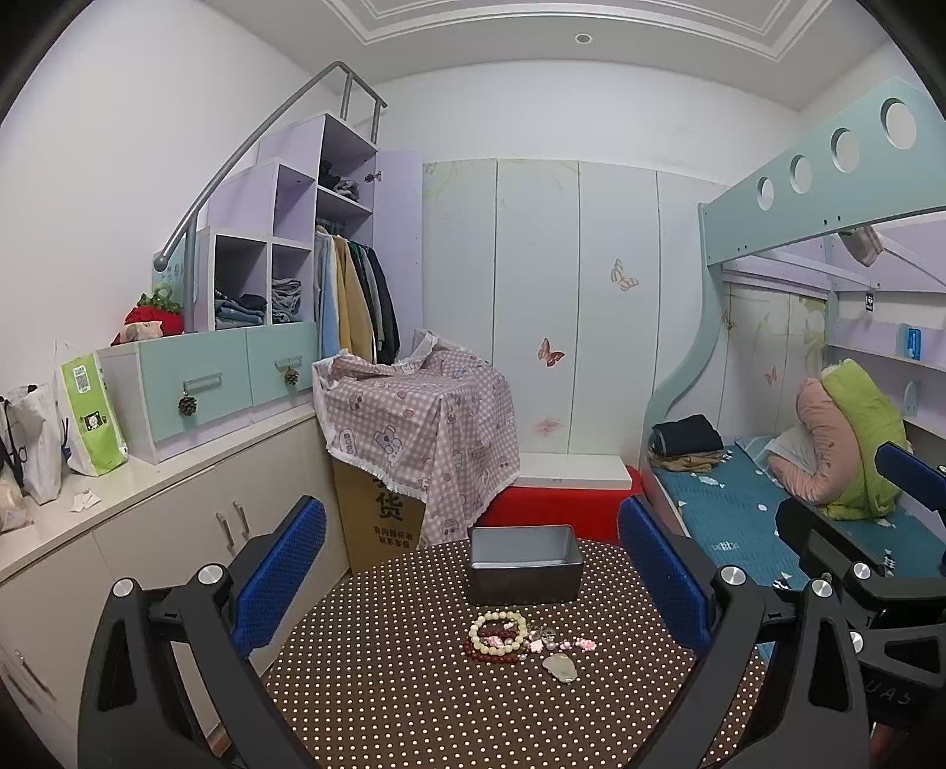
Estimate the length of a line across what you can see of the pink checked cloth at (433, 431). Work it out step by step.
Physical size ≈ 76.5 cm
Endpoints: (357, 356), (496, 494)
Apparent size = √((496 − 357)² + (494 − 356)²) = 196 px
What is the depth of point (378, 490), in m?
1.196
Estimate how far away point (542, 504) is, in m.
1.490
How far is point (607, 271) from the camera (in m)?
1.572
